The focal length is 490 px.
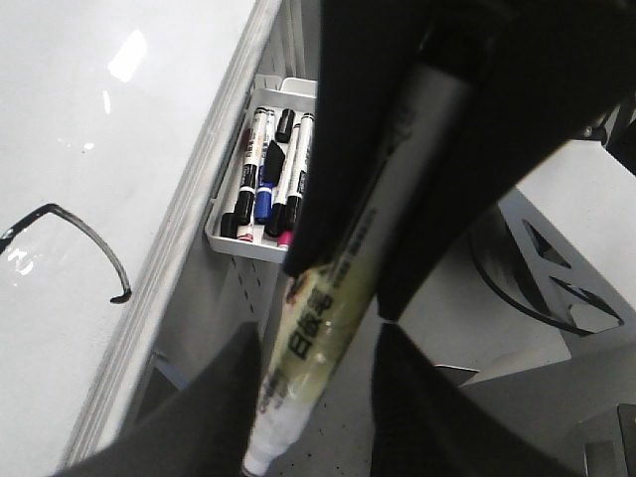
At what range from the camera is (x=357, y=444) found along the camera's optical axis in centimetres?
100.0

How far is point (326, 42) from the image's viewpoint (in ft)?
0.293

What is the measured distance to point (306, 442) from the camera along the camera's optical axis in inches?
40.05

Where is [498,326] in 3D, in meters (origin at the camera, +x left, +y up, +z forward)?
(-0.424, -0.254, 1.165)

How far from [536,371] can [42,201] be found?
0.559 m

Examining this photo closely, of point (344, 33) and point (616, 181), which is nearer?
point (344, 33)

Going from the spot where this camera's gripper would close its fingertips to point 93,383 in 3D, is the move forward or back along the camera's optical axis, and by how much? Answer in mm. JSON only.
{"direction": "forward", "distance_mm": 106}

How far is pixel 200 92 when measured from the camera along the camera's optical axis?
1.032 ft

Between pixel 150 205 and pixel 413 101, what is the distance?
8.17 inches

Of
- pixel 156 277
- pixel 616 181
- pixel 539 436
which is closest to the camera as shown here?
pixel 156 277

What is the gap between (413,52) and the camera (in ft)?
0.281

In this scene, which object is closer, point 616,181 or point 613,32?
point 613,32

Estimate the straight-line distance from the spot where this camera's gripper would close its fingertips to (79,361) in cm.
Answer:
15.3

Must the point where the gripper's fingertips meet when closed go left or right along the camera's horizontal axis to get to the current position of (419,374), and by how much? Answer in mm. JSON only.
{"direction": "right", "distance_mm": 19}

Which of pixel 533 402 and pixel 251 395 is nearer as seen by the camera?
pixel 251 395

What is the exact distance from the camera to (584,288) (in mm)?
441

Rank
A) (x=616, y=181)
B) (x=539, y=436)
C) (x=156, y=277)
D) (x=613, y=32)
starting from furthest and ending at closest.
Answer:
1. (x=539, y=436)
2. (x=616, y=181)
3. (x=156, y=277)
4. (x=613, y=32)

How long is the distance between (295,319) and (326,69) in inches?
2.39

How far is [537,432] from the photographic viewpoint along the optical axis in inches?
22.41

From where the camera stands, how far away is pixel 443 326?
1.159 m

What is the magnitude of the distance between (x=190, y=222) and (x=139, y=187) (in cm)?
3.3

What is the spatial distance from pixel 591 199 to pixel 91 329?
1.288 ft

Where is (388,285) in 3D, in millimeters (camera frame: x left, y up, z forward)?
(-15, -15, 108)

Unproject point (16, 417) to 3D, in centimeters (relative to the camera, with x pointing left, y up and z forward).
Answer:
(12.2, -8.0, 19.9)

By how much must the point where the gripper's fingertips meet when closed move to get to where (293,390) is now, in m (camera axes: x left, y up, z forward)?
(0.006, -0.010, 0.007)

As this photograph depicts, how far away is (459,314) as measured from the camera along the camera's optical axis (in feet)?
3.859

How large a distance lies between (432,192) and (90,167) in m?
0.207
